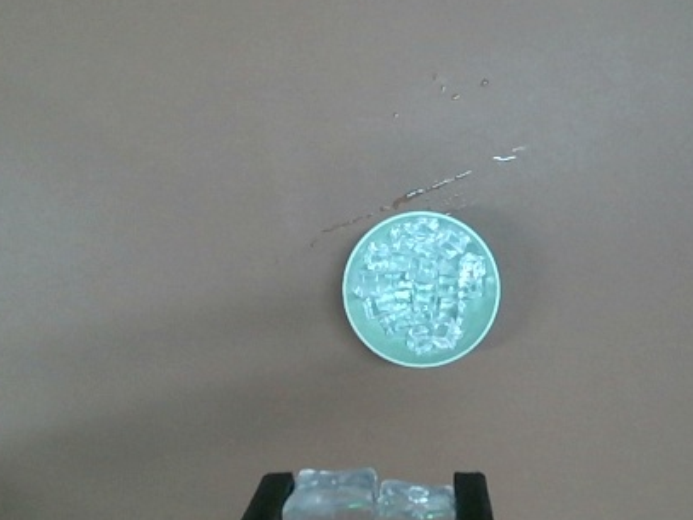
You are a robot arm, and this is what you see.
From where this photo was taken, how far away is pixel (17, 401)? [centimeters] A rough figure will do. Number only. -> 67
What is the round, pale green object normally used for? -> Holding food or small items
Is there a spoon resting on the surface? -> No, there is no spoon on the surface.
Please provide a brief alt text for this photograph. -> Bowl of clear cubes before a gripper
